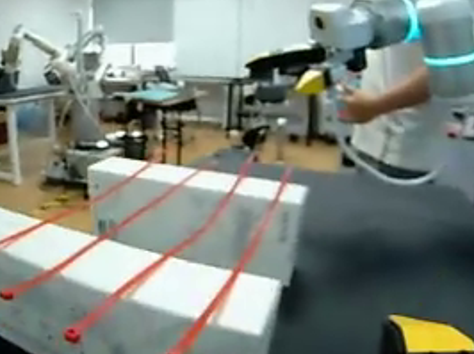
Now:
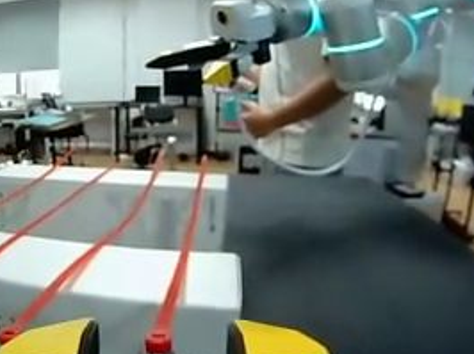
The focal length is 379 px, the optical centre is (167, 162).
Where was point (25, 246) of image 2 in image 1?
[103, 251]
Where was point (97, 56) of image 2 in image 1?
[211, 31]
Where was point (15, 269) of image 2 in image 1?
[90, 273]
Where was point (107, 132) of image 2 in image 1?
[219, 108]
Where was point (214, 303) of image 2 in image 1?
[242, 326]
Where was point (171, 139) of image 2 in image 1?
[282, 121]
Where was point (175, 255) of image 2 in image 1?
[226, 274]
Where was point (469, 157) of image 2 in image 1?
out of view
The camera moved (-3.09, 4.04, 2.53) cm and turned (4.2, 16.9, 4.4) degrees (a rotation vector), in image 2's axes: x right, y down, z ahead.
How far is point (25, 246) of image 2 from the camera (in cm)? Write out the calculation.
Match in image 1: (103, 251)
Lens distortion: too large to triangulate
Depth ≈ 22.7 cm
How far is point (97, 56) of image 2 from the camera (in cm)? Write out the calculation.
Match in image 1: (211, 31)
Lens distortion: too large to triangulate
Depth ≈ 519.4 cm
